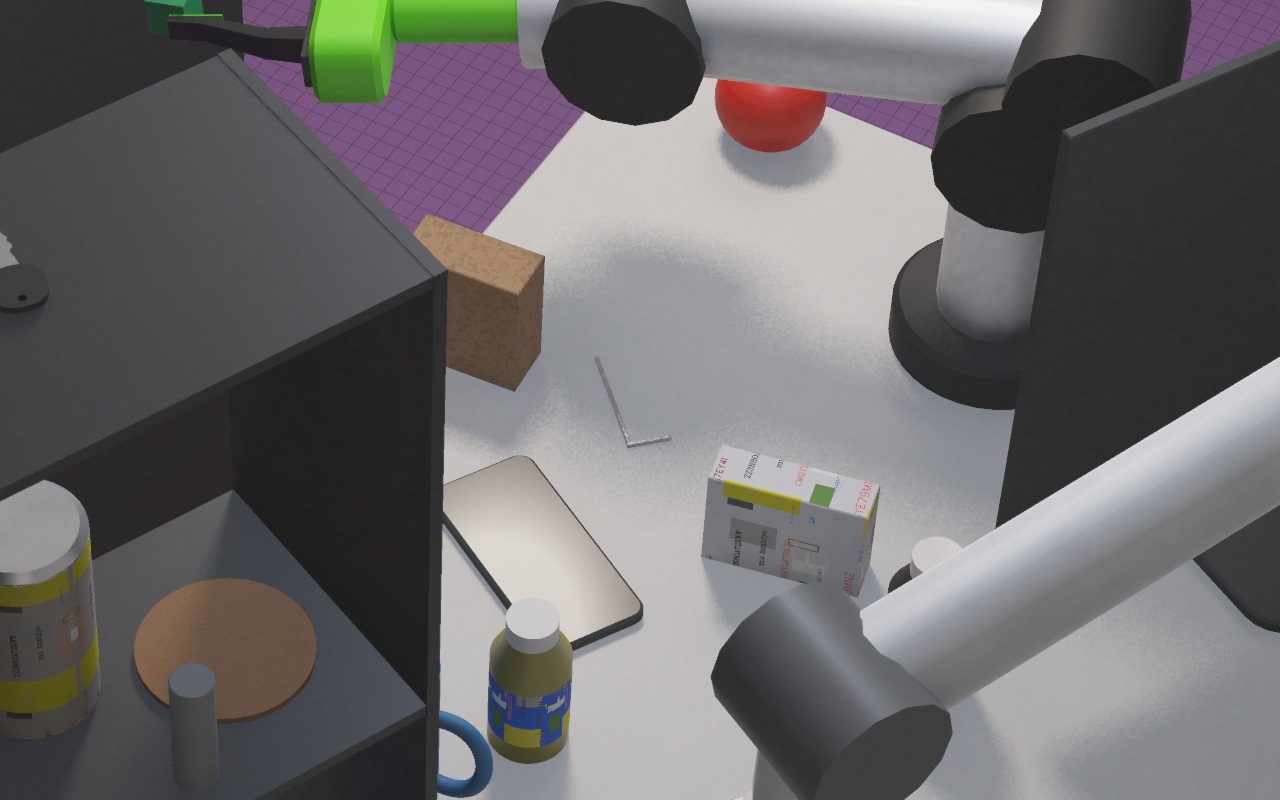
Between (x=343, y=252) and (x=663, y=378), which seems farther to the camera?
(x=663, y=378)

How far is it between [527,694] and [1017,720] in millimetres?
293

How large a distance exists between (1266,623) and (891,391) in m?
0.282

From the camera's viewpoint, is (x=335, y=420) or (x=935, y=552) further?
(x=935, y=552)

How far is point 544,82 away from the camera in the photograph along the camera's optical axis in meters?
4.139

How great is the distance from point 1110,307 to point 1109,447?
0.125 metres

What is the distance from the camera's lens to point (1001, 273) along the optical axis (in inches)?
99.21

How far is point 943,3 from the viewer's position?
7.968ft

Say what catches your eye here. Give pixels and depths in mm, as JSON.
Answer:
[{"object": "coaster", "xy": [231, 643], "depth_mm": 2025}]

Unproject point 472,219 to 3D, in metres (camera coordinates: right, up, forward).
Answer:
(-0.161, 0.173, 4.004)

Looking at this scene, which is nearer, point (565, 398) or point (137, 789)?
point (137, 789)

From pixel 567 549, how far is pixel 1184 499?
54.2cm

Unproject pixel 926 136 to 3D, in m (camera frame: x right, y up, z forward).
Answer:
(0.282, 0.260, 4.113)

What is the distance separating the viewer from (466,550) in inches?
97.17

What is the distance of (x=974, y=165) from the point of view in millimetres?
2439

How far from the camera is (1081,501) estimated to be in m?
2.022

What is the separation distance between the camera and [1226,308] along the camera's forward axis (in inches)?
91.84

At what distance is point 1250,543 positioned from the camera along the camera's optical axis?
249.5cm
